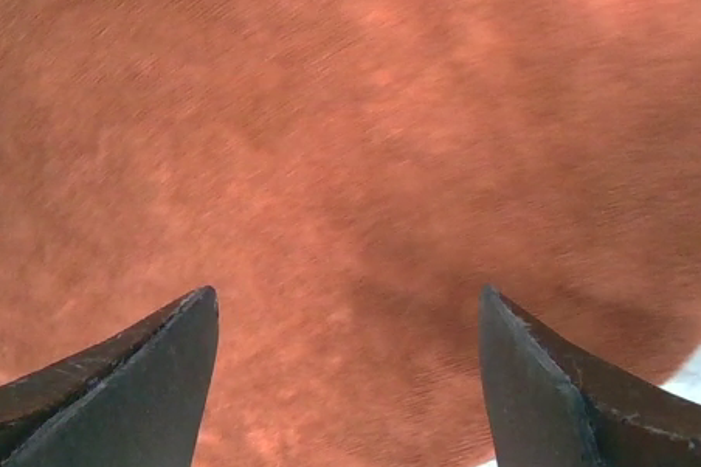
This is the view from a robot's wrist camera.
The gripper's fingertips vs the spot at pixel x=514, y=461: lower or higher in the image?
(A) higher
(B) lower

A

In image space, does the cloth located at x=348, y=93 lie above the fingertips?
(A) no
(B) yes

B

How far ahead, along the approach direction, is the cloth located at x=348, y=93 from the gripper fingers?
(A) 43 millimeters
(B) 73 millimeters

B

